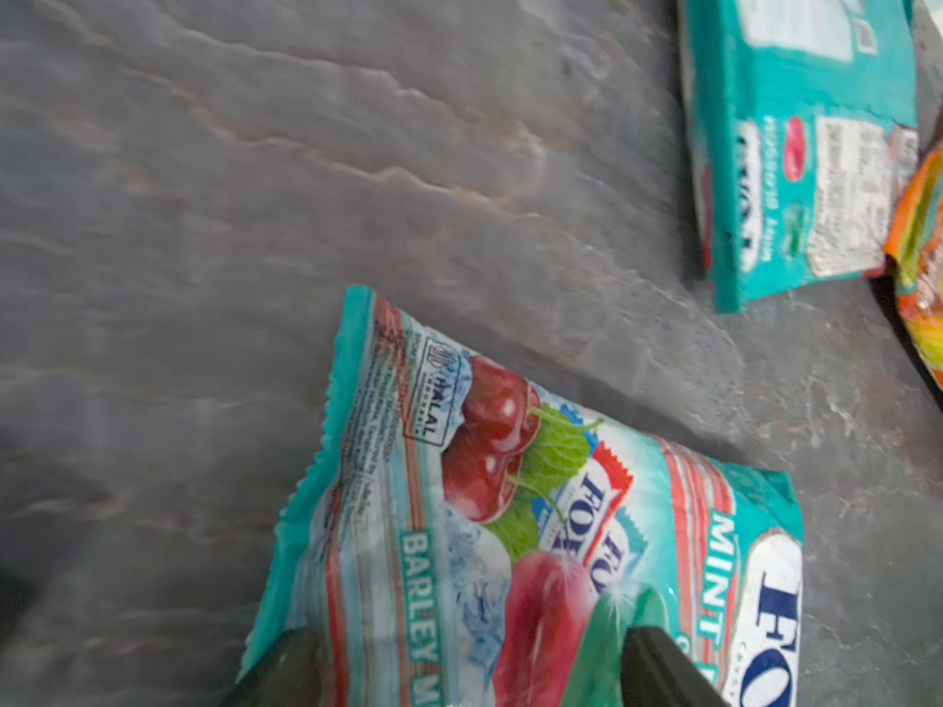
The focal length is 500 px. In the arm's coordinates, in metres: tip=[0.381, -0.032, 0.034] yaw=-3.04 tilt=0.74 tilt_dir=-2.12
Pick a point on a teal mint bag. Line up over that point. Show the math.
Teal mint bag: pixel (491, 527)
Where the gripper would land: (461, 660)
Error right in the image ≈ 0.007 m
Error up in the image ≈ 0.023 m
Image right, in the arm's axes = (cos(yaw), sin(yaw)) = (cos(-3.04), sin(-3.04)) = (-0.995, -0.101)
Image up, in the arm's axes = (-sin(yaw), cos(yaw)) = (0.101, -0.995)
Move = error right × image right + error up × image up = 0.007 × (-0.995, -0.101) + 0.023 × (0.101, -0.995) = (-0.005, -0.024) m
Target = tip + move = (0.381, -0.032) + (-0.005, -0.024) = (0.376, -0.056) m
Length of the move = √((-0.005)² + (-0.024)²) = 0.025 m
Lined up already (within 0.02 m)? 0.025 ≥ 0.02, so no
